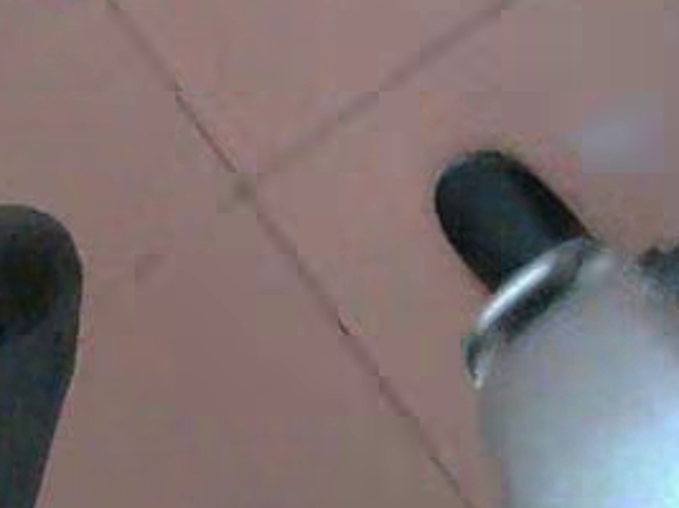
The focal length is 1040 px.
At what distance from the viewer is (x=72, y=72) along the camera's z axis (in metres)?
0.692

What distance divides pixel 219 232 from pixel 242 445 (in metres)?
0.151

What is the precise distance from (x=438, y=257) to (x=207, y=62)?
198 millimetres

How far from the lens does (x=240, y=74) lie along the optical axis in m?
0.671

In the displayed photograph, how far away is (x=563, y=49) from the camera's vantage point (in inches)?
25.04

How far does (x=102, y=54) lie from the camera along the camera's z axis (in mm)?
685

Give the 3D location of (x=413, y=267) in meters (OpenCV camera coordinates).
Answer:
(0.048, 0.009, 0.682)

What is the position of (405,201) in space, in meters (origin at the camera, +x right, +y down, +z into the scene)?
(0.043, -0.034, 0.674)

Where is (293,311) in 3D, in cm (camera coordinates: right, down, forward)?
(-3.1, 3.8, 70.1)

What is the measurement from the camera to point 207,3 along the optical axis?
0.666 meters

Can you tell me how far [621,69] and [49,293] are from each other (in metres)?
0.590

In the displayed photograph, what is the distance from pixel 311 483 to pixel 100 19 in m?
0.345

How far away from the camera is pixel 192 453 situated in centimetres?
73.3

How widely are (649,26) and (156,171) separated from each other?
330 millimetres

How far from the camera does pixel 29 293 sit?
0.086 meters

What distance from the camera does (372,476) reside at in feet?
2.333

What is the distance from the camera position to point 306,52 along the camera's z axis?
2.167ft

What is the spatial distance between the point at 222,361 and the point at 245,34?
0.223 metres
